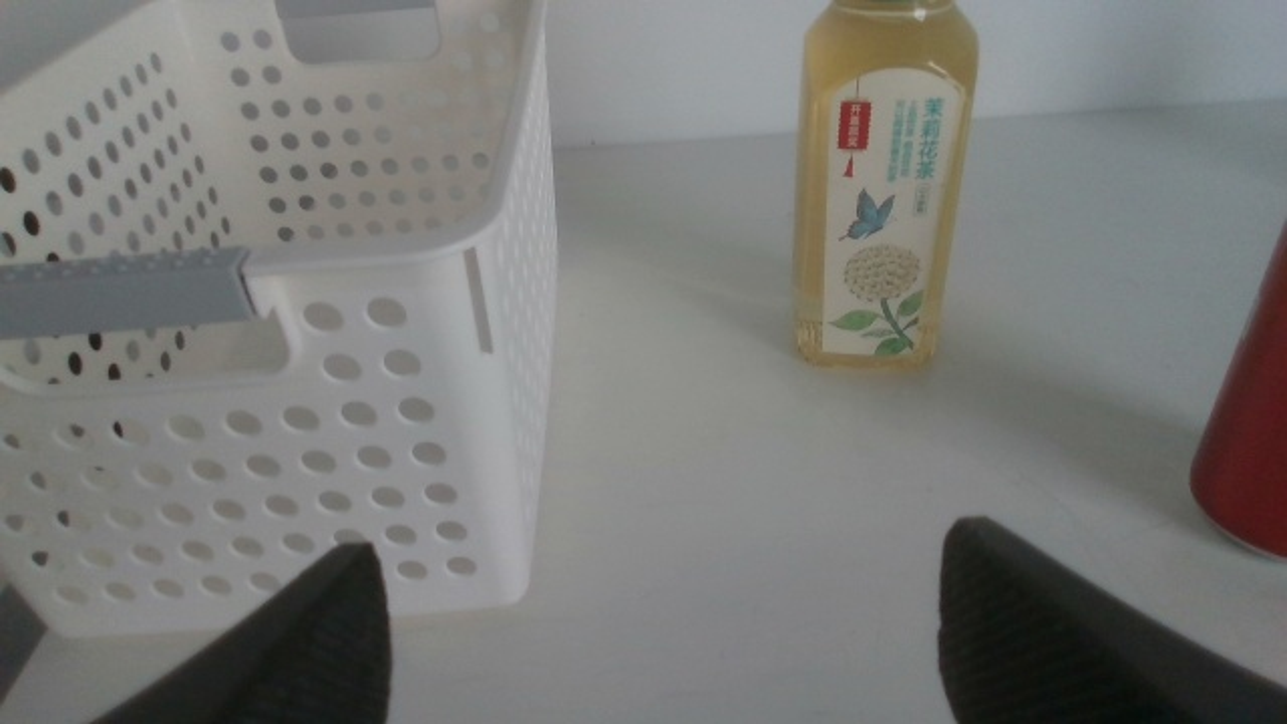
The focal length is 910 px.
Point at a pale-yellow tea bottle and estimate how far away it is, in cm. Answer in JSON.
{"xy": [887, 190], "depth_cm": 32.9}
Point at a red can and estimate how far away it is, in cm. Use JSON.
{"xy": [1245, 433], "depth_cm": 27.9}
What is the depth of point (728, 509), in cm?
32.8
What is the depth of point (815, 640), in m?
0.278
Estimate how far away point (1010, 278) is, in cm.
44.2
